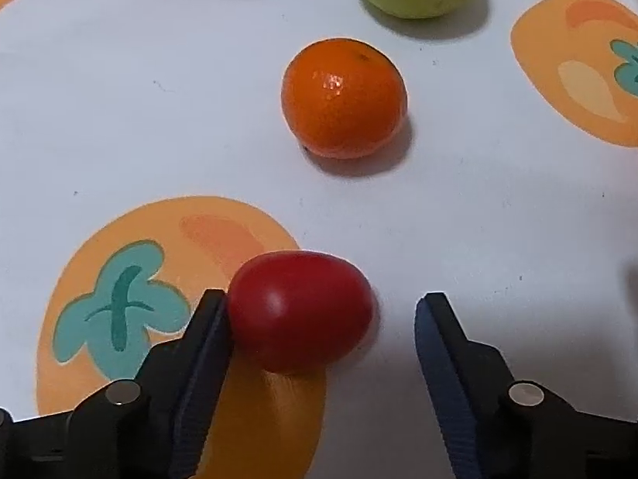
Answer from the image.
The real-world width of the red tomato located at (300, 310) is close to 35 mm.
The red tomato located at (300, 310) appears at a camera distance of 106 mm.
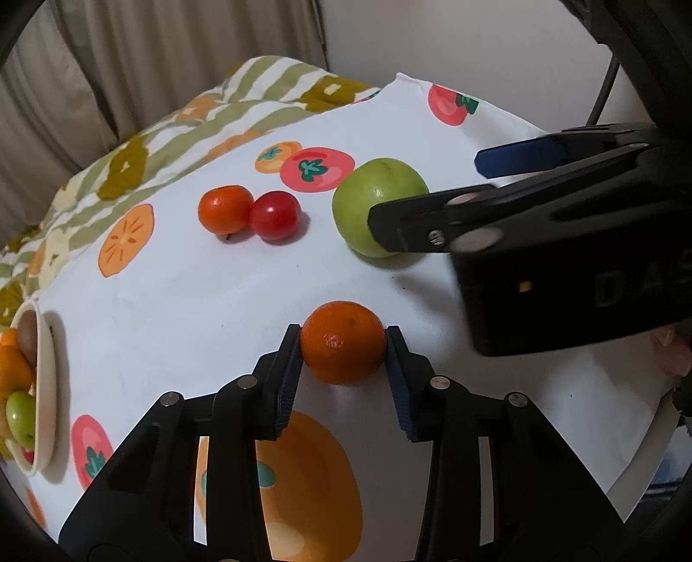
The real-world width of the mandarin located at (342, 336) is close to 34 mm.
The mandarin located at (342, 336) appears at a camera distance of 99 mm.
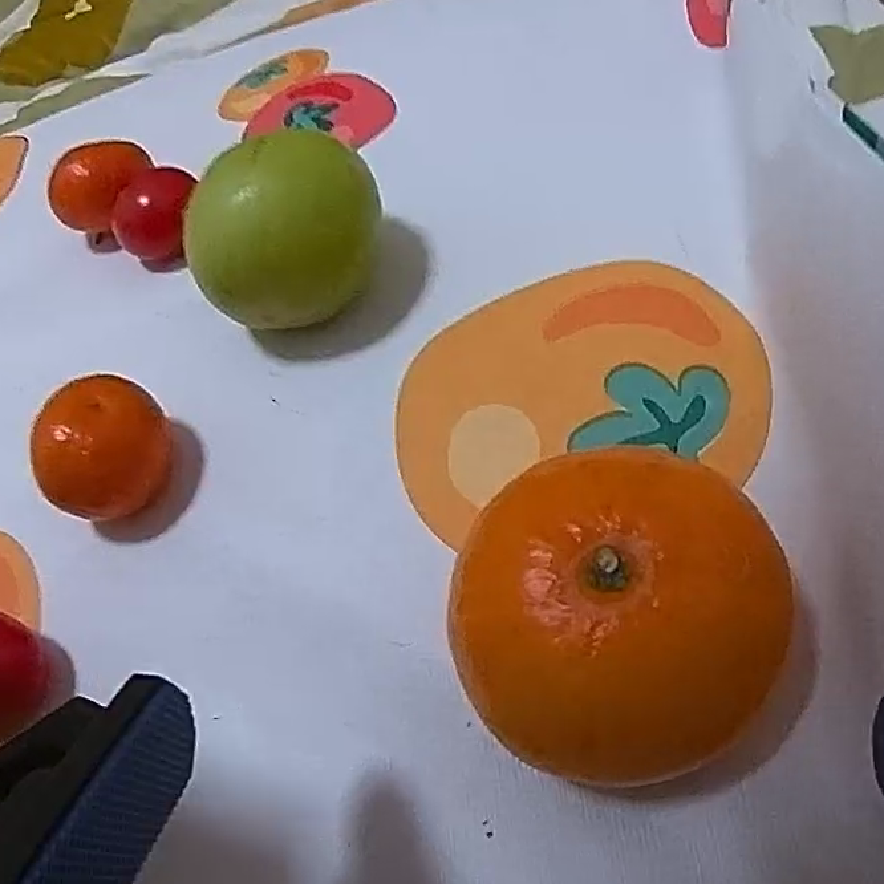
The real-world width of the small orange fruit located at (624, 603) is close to 55 mm.
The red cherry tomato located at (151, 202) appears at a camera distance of 227 mm.
